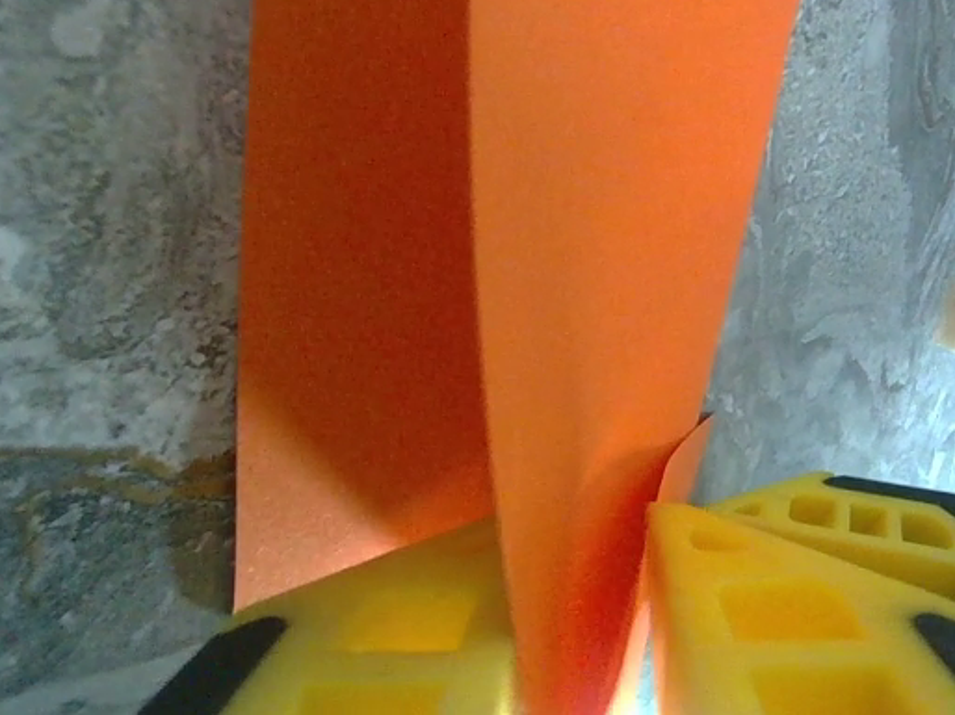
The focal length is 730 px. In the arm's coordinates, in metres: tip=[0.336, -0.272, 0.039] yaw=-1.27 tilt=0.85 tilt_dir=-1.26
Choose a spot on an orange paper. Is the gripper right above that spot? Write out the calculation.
Orange paper: pixel (524, 23)
Going straight down, the gripper lands at: (573, 530)
Offset right in the image ≈ 0.006 m (measured parallel to the ground, though from here the point appears left of the landing spot)
Offset up in the image ≈ 0.062 m
Image right, in the arm's axes = (cos(yaw), sin(yaw)) = (cos(-1.27), sin(-1.27)) = (0.296, -0.955)
Image up, in the arm's axes = (-sin(yaw), cos(yaw)) = (0.955, 0.296)
Move = offset right × image right + offset up × image up = 0.006 × (0.296, -0.955) + 0.062 × (0.955, 0.296) = (0.061, 0.013) m
New position = tip + move = (0.336, -0.272) + (0.061, 0.013) = (0.397, -0.259) m
Distance to move = √(0.061² + 0.013²) = 0.062 m
Lined up (within 0.02 m)? 0.062 ≥ 0.02, so no
